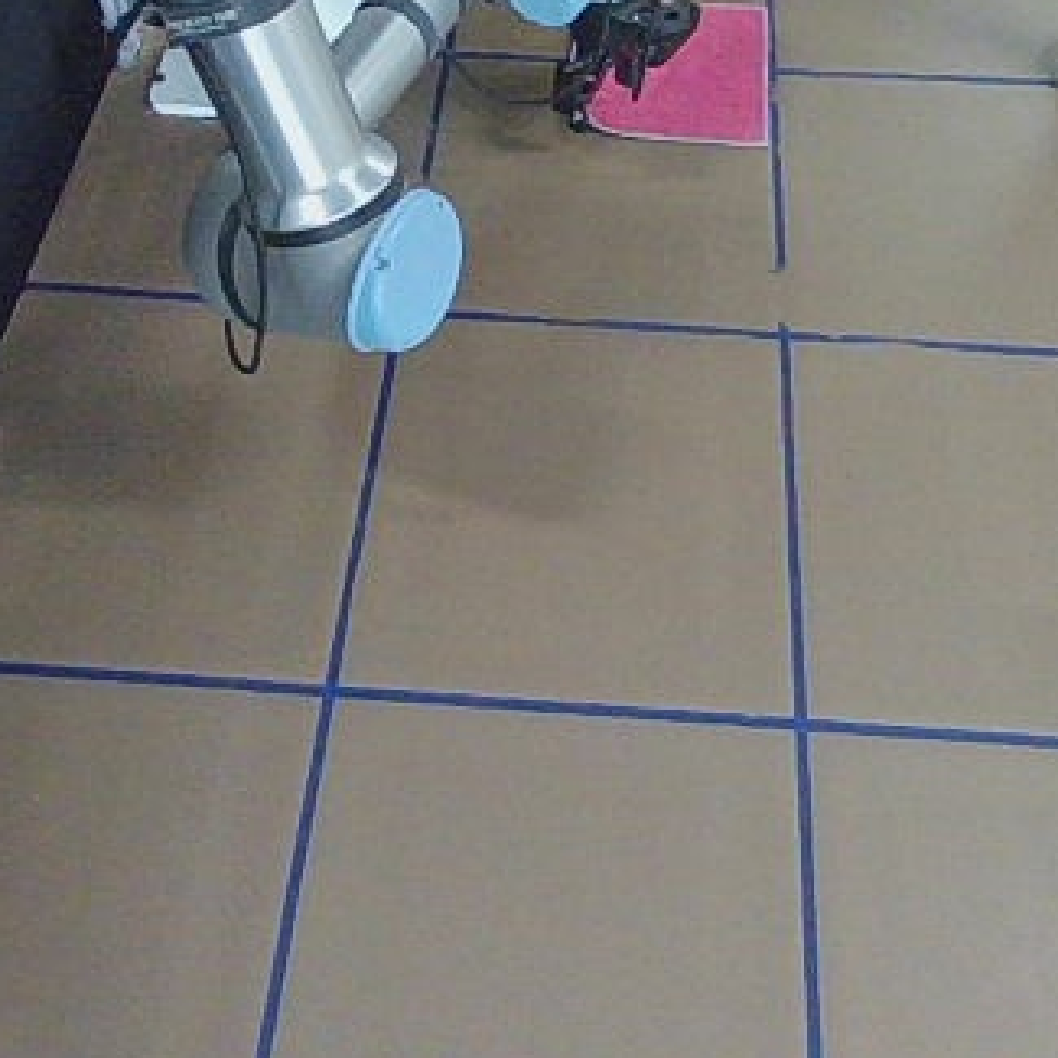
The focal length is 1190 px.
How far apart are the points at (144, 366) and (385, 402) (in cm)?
25.3
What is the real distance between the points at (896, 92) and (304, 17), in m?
0.912
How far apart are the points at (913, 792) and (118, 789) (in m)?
0.648
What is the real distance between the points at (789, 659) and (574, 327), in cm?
39.9
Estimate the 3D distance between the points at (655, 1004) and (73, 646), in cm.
56.8
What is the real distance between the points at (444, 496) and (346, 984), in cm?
41.3
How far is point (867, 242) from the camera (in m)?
1.308
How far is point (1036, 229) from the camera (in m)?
1.317
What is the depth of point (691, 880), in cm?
93.6
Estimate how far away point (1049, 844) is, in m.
0.950
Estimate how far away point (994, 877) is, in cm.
93.5
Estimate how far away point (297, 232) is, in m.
0.799
